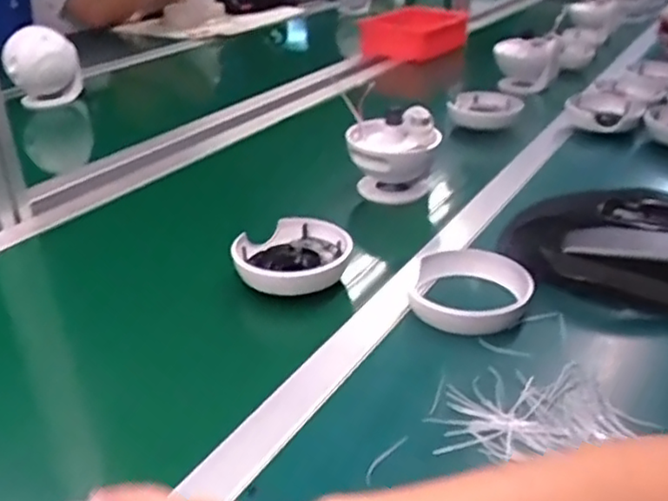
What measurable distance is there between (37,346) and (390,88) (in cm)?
90.3

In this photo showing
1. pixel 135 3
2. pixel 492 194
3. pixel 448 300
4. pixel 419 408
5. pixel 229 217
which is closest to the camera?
pixel 419 408

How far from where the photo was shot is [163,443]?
3.327ft

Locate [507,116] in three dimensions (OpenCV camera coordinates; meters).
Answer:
(0.280, -0.216, 1.092)

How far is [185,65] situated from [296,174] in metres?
0.94

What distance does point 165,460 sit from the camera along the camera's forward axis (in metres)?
1.02

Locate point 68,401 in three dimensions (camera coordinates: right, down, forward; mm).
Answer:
(-373, 212, 973)

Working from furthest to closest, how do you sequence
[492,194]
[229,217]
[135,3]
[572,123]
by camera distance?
[135,3]
[492,194]
[572,123]
[229,217]

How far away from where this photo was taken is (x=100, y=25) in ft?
6.31

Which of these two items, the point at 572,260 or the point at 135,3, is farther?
the point at 135,3

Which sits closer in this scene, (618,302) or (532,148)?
(618,302)

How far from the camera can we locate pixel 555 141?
45.99 inches

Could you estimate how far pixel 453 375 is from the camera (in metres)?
0.56

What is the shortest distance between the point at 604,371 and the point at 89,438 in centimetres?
73.8

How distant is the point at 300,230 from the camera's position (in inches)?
29.02

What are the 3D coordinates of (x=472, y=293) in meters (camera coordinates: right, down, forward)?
(0.143, 0.045, 0.703)

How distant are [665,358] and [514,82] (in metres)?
0.83

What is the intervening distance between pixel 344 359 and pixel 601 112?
707 millimetres

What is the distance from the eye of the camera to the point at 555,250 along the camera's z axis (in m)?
0.68

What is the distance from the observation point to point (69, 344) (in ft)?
3.11

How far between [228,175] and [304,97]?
6.82 inches

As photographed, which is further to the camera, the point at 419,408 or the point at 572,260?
the point at 572,260

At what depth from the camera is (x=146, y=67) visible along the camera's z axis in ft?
5.80
